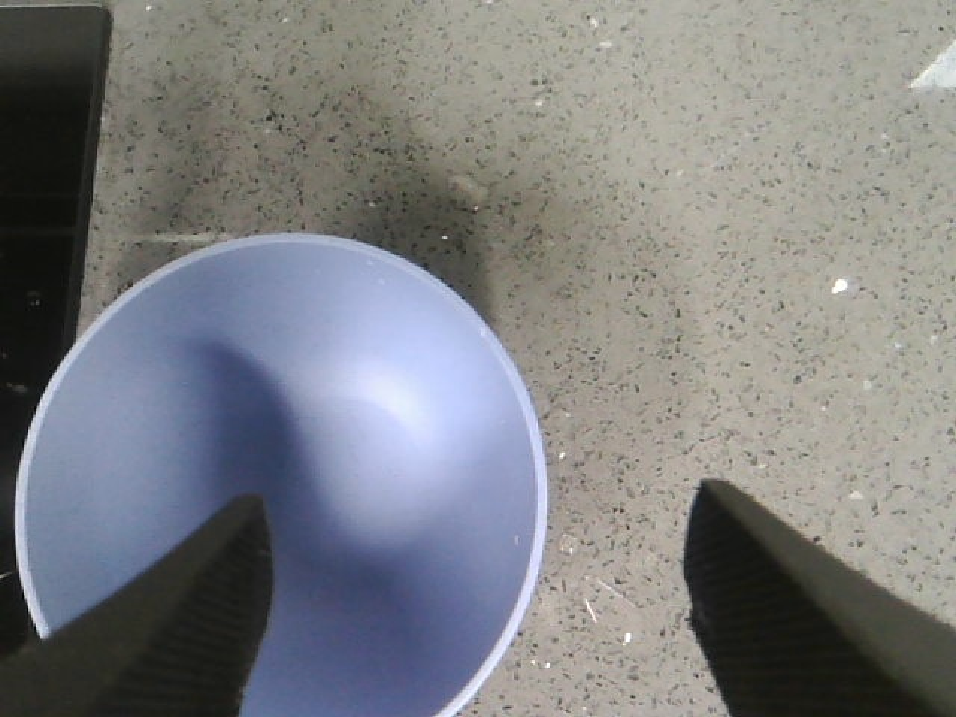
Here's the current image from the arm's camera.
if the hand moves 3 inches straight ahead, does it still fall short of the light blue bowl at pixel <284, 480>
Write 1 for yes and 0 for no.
1
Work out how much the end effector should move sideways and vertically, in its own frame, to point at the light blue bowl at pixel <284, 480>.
2.8 inches left; 2.7 inches down.
